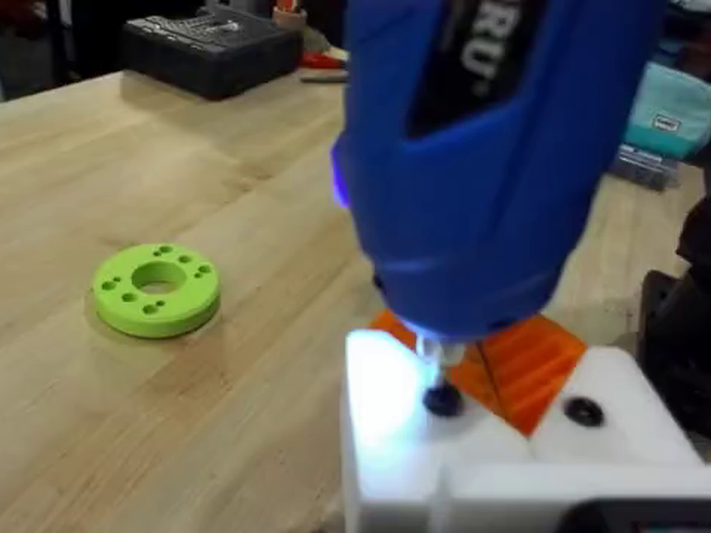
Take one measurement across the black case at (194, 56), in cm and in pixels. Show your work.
Real size ~ 26.1 cm
Edges: (128, 65), (301, 42)
Apparent size = sqrt((301 - 128)**2 + (65 - 42)**2) = 175 px
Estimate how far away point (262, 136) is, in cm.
65.6
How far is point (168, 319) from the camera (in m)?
0.36
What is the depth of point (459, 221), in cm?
10.5
